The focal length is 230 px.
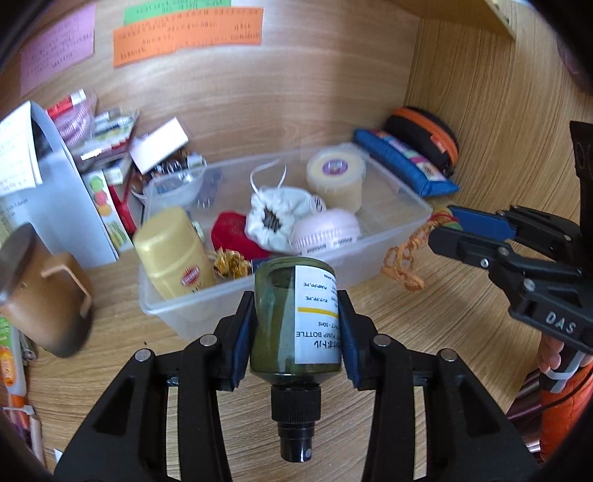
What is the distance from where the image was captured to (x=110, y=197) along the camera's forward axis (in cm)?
18.1

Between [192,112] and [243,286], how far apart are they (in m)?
0.274

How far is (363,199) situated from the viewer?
295 mm

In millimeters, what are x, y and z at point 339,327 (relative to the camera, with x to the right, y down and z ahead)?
(19, 39, 95)

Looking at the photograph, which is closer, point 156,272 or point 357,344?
point 357,344

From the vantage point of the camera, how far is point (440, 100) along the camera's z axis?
30.9 centimetres

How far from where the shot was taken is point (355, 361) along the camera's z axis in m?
0.072

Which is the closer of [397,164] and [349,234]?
[349,234]

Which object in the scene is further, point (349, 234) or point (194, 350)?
point (349, 234)

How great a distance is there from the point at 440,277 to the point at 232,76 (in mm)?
384

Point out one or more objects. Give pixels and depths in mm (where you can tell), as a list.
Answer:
- brown lidded mug (41, 297)
- pink jar (326, 234): 169 mm
- white pouch (278, 219): 218 mm
- white file box (56, 197)
- clear plastic bin (393, 237)
- cream tub (335, 174): 239 mm

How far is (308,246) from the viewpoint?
17.3 cm

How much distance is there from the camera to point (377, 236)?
16.8cm

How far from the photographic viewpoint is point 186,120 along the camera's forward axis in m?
0.267

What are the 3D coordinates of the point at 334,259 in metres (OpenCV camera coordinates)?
(0.026, 0.013, 0.155)

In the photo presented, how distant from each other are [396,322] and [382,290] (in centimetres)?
3.8

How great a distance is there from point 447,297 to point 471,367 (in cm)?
9.0

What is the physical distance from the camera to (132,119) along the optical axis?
0.181 meters
